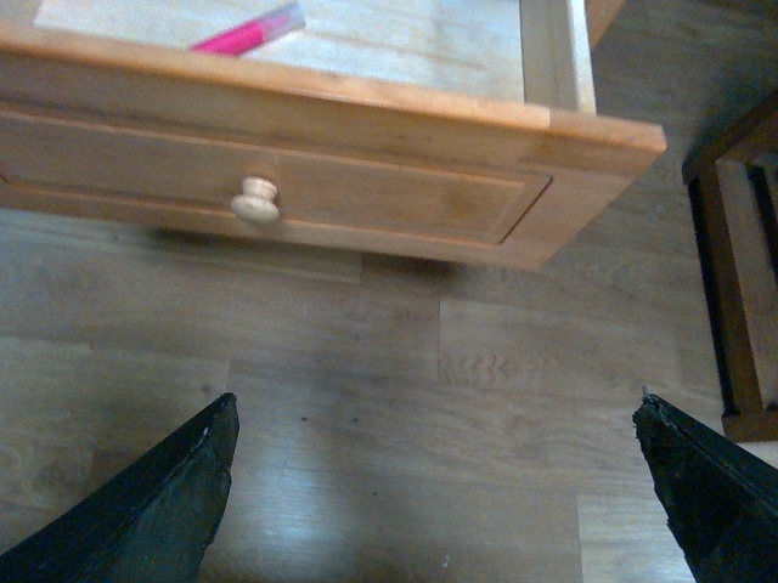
the round pale knob at (255,207) est. width - 2.0 cm.
the drawer at (46,152) depth from viewpoint - 23.8 cm.
